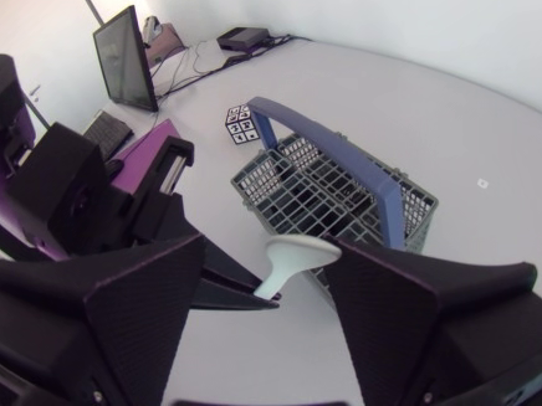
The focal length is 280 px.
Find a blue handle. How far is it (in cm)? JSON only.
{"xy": [269, 109], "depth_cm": 28.4}
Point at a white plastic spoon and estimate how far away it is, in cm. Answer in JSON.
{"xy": [316, 256], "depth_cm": 10.5}
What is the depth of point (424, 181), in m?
0.401
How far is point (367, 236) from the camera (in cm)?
25.6
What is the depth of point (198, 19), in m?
1.573
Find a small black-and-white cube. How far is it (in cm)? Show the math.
Position in the image: (241, 127)
Endpoints: (234, 107), (246, 142)
Span in the image = sqrt((246 - 234)^2 + (142 - 107)^2) = 37 px
Real span: about 8.3 cm
Depth = focal length * real span / span in the image = 280 * 8.3 / 37 = 62.8 cm
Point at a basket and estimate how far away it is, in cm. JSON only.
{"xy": [318, 189], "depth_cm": 31.3}
